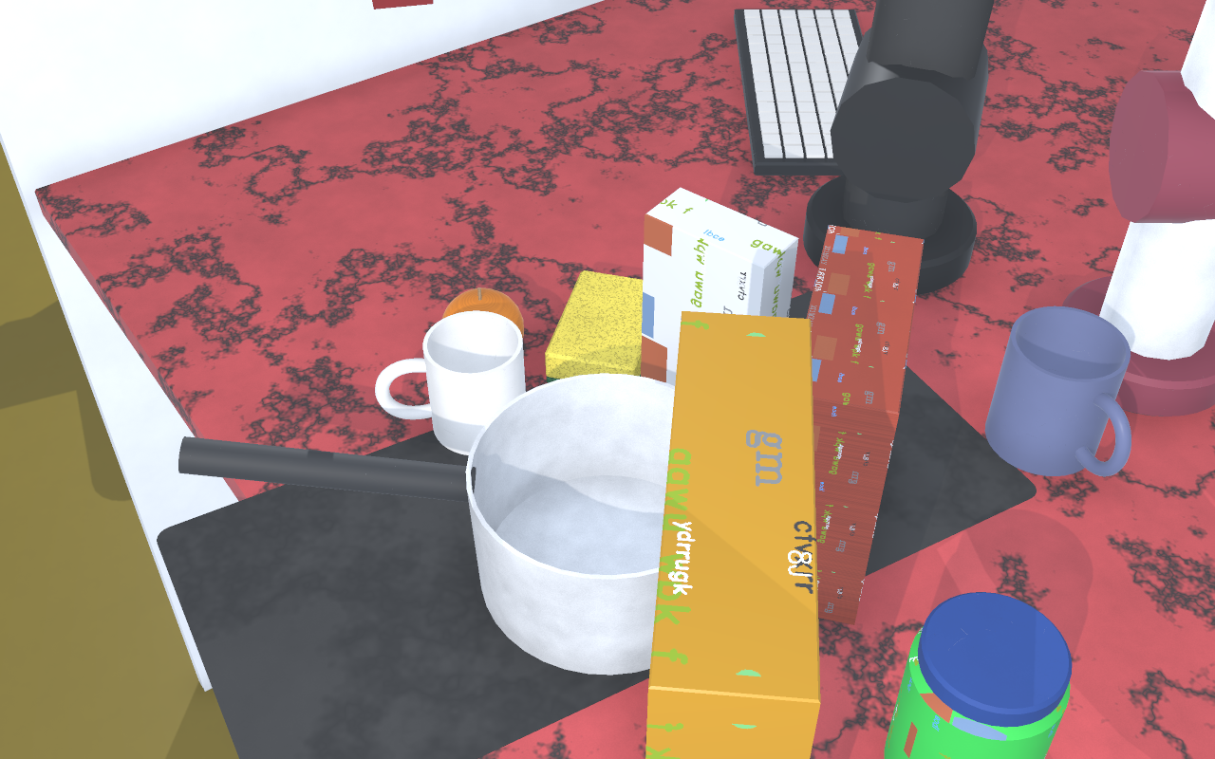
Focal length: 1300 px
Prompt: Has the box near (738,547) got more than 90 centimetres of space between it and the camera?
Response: No

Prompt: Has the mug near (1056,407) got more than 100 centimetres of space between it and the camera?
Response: No

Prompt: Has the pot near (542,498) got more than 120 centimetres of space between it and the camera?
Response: No

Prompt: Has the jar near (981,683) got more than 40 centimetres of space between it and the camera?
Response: Yes

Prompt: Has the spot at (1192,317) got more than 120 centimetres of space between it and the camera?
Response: No

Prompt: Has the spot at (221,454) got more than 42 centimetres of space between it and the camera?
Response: Yes

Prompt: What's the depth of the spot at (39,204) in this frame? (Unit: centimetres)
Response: 117.8 centimetres

